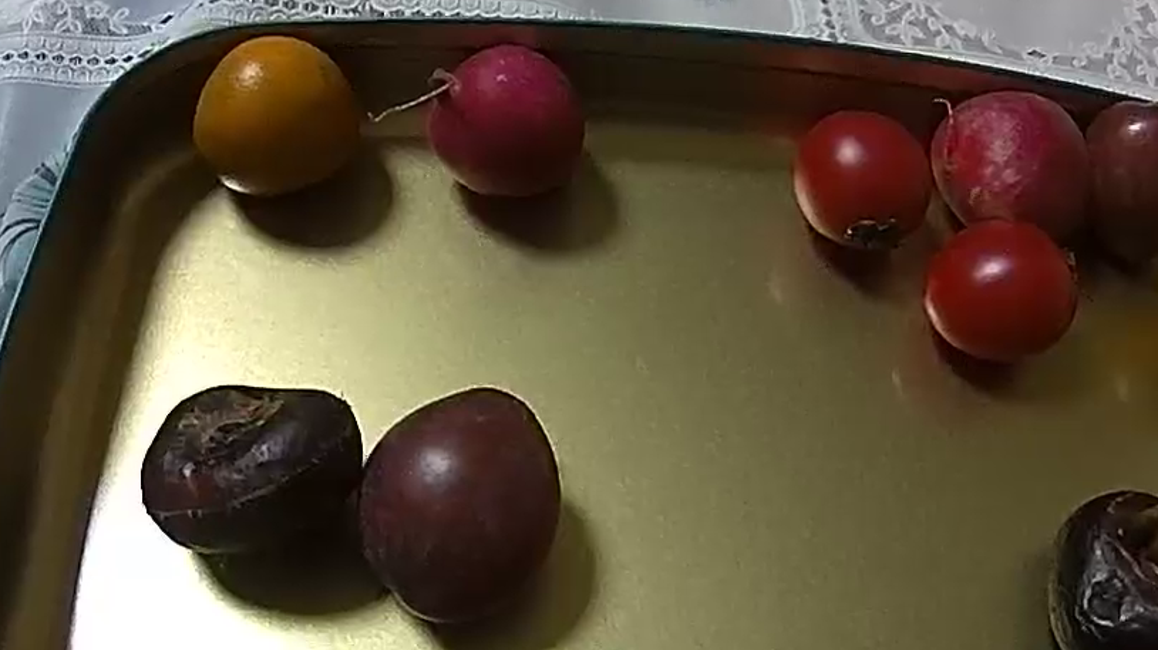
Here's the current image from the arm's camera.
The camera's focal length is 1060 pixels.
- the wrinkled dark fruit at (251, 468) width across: 4 cm
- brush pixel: Not in frame
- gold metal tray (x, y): (753, 504)
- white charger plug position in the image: White charger plug not visible
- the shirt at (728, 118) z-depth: Not visible
